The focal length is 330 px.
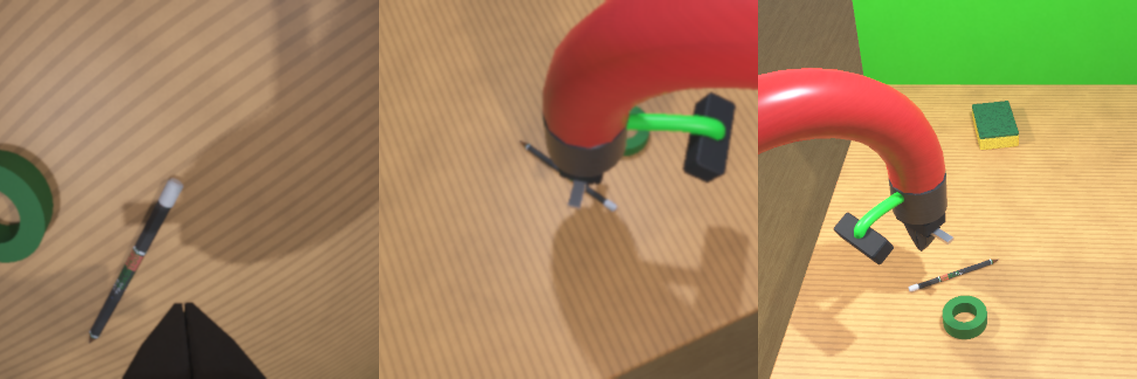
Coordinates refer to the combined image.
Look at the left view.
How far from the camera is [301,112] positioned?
0.523ft

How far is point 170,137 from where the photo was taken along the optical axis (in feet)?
0.51

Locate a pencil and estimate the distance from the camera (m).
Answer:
[137, 255], 0.173 m

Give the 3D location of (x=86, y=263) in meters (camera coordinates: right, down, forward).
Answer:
(-0.059, 0.043, 0.180)

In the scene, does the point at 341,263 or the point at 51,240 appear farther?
the point at 341,263

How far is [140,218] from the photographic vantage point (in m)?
0.17

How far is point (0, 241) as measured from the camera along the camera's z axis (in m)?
0.15

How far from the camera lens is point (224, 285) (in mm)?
201

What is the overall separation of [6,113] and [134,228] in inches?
3.52

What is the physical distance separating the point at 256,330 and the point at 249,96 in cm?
16.7

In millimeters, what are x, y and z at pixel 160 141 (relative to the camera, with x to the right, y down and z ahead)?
(-14, -23, 156)

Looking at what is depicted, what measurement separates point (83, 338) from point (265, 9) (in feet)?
0.76

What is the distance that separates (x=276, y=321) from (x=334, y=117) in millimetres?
150

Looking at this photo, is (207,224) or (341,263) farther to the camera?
(341,263)

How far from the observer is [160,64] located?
14.0 cm

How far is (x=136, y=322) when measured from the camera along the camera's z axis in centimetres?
20.6

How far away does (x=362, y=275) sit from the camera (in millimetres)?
220
